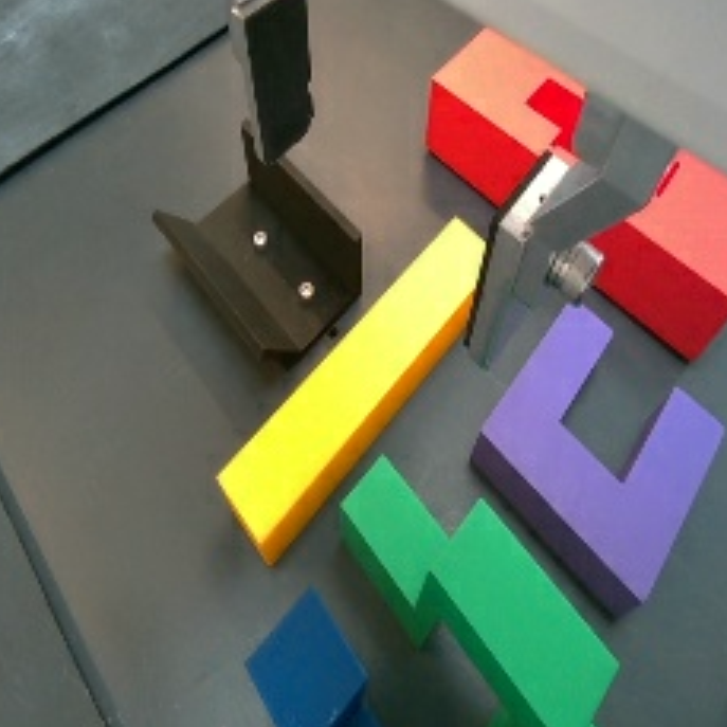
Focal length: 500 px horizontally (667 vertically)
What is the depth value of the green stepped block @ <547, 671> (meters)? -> 0.165 meters
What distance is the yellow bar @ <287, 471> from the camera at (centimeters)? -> 26.1 centimeters
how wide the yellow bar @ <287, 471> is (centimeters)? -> 4.9 centimeters
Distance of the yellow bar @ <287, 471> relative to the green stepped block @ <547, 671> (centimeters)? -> 14.1 centimeters
